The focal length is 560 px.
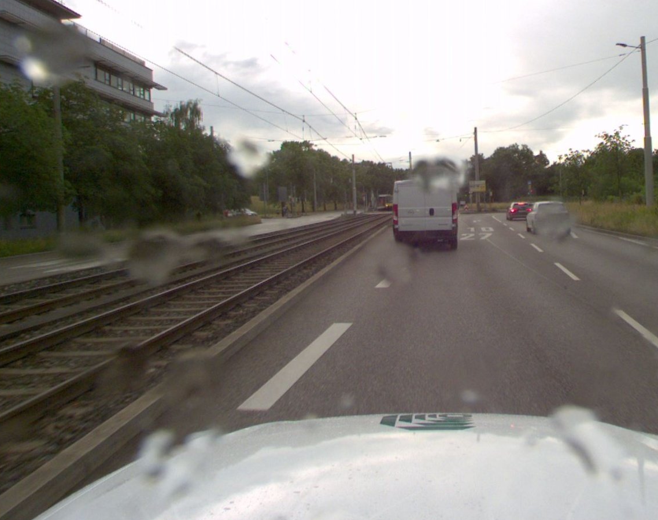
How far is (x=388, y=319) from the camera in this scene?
23.1 feet

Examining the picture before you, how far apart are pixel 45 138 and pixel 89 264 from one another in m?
21.0

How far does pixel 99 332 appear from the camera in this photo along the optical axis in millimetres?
7702

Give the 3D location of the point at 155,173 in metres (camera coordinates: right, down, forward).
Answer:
(-13.56, -7.08, 47.76)

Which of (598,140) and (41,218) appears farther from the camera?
(41,218)

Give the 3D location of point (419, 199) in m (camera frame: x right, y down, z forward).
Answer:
(2.77, -1.79, 16.43)

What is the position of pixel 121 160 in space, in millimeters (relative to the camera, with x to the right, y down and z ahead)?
(-13764, -6899, 40693)

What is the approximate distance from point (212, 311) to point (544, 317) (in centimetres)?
455

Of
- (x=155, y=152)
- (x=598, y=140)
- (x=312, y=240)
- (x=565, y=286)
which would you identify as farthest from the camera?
(x=155, y=152)

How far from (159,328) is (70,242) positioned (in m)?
28.0

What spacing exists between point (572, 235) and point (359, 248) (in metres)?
8.31

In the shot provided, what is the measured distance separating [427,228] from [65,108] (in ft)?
104

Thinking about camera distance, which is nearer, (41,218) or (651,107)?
(651,107)

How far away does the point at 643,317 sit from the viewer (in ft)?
20.8

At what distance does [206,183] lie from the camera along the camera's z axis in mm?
52051

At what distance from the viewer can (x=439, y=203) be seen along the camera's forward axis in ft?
53.6

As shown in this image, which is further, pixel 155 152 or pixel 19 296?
pixel 155 152

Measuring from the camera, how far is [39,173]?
31.2 metres

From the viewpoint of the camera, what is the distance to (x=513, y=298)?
7.92m

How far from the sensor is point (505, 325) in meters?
6.28

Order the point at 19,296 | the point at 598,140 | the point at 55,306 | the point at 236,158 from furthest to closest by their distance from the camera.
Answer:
1. the point at 236,158
2. the point at 598,140
3. the point at 19,296
4. the point at 55,306

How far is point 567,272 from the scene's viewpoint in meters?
10.3

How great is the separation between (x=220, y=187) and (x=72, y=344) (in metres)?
53.3
